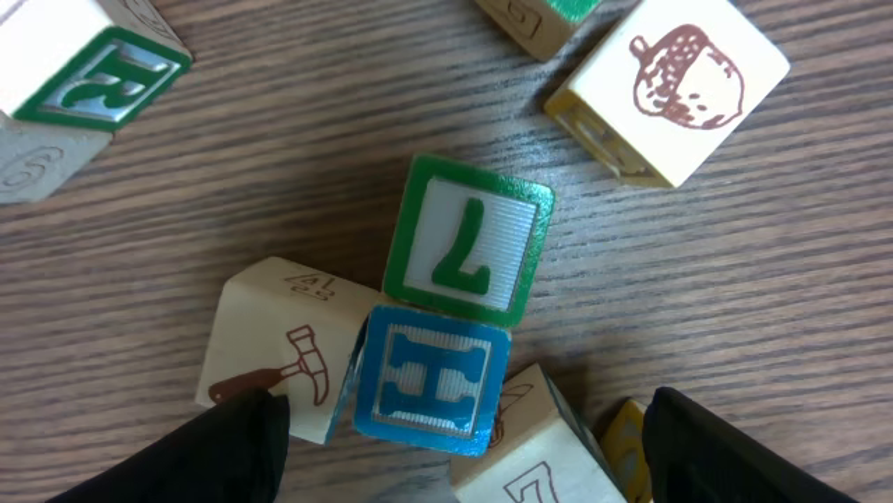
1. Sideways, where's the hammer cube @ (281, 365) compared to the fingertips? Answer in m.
0.035 m left
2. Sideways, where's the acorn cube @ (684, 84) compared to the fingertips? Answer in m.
0.046 m right
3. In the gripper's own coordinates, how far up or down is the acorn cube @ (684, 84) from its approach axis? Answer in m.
0.063 m up
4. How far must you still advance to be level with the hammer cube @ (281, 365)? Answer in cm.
Roughly 0.6 cm
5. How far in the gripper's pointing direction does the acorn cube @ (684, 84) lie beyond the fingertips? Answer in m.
Roughly 0.020 m
